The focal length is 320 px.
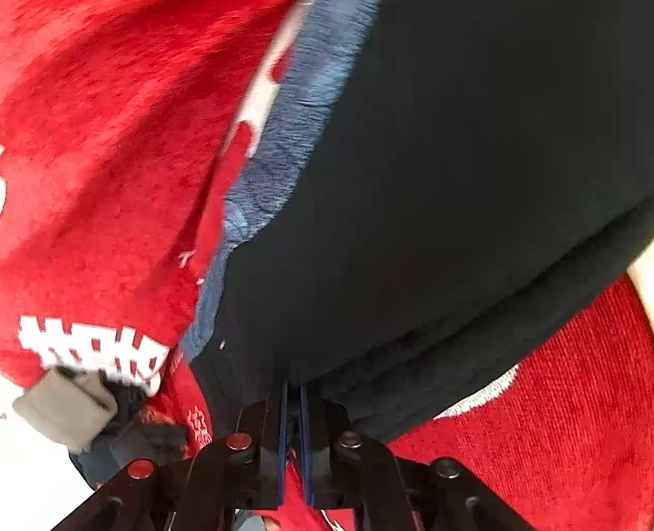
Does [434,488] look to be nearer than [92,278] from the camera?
Yes

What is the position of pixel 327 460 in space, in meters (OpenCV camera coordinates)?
(0.001, 0.050, 0.071)

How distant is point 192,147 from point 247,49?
89mm

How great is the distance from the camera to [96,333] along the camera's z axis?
408mm

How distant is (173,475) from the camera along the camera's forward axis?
6.0 centimetres

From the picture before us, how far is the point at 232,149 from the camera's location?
0.23m

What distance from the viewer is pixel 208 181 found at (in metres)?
0.26

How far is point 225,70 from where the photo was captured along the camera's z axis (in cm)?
17.1

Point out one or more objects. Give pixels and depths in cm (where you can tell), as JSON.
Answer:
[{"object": "pants", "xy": [479, 179]}, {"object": "red blanket", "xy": [56, 117], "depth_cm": 13.1}]

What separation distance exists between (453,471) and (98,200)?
0.28 m

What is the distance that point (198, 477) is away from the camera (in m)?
0.06

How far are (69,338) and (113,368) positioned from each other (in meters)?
0.16

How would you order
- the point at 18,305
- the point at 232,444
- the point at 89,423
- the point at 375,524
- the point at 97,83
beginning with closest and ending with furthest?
the point at 375,524, the point at 232,444, the point at 97,83, the point at 18,305, the point at 89,423

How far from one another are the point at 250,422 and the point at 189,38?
0.19 meters

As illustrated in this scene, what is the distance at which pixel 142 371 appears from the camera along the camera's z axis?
0.53 m

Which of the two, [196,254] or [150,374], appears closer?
[196,254]

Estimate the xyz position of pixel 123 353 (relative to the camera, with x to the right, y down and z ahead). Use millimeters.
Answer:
(-367, 154, 472)

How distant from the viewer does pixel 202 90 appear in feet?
0.58
